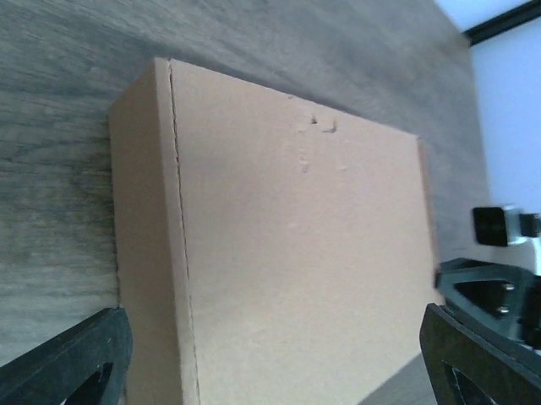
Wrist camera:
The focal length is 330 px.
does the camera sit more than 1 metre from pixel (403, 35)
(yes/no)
no

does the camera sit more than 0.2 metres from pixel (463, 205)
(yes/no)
yes

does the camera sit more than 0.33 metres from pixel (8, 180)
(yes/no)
no

